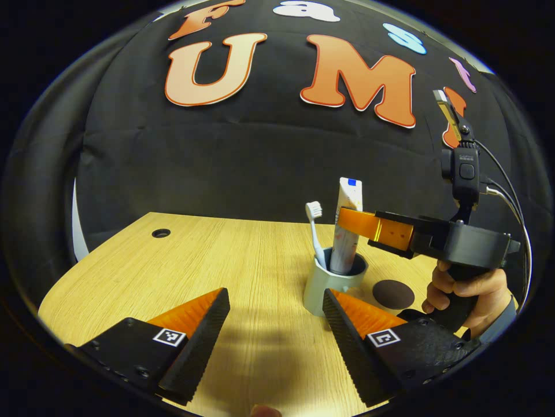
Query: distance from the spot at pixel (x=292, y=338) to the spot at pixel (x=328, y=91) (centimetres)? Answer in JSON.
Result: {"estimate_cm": 61.1}
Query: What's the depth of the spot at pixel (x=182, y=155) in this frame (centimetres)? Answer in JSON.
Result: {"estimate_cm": 46.5}
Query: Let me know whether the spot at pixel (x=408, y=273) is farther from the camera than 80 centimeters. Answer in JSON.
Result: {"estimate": false}
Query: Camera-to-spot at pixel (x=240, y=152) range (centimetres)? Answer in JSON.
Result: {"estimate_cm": 47.1}
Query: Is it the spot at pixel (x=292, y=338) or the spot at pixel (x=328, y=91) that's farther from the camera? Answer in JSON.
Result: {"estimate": "spot at pixel (x=328, y=91)"}
